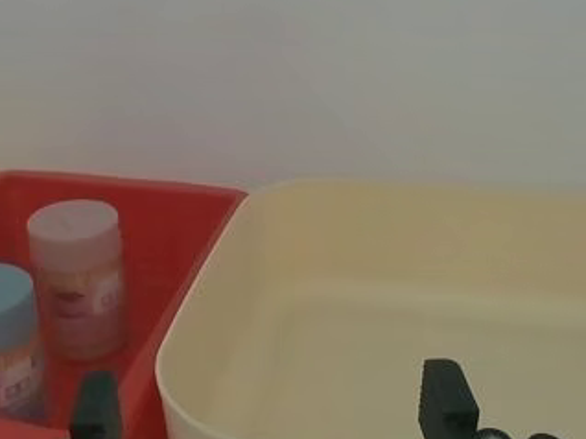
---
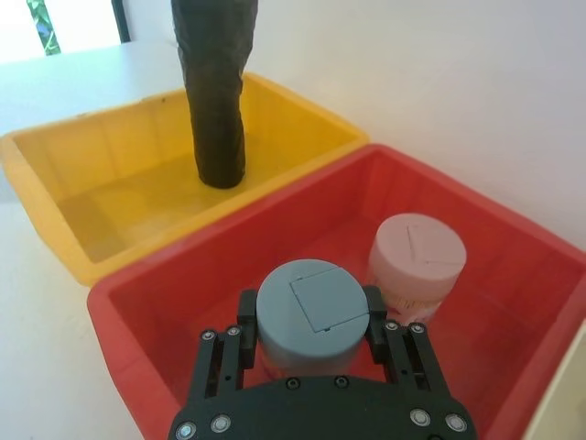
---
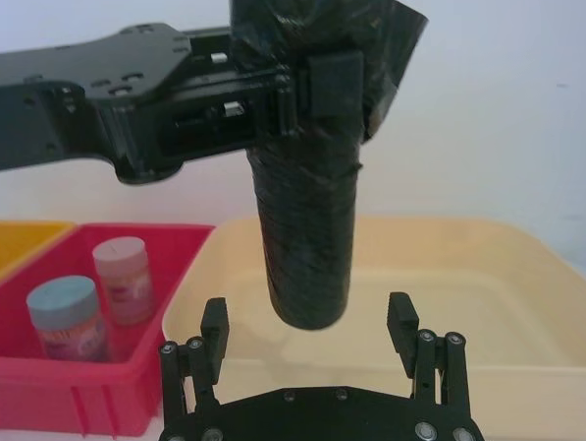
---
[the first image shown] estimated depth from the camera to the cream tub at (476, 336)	448 mm
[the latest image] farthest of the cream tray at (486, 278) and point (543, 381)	The cream tray at (486, 278)
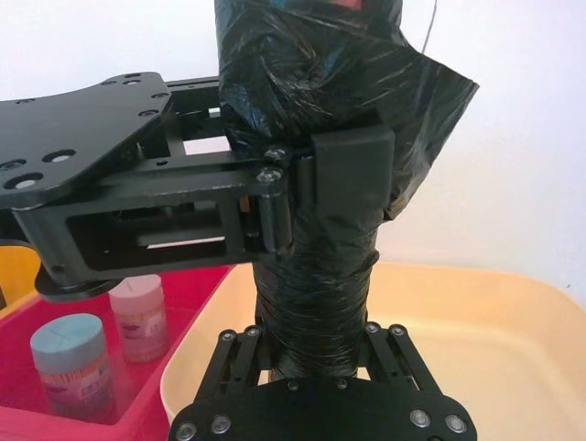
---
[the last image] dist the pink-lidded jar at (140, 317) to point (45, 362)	90 mm
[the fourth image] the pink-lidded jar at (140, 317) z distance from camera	350 mm
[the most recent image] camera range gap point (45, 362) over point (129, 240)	183 mm
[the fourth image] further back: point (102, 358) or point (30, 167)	Point (102, 358)
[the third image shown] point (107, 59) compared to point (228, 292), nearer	Point (107, 59)
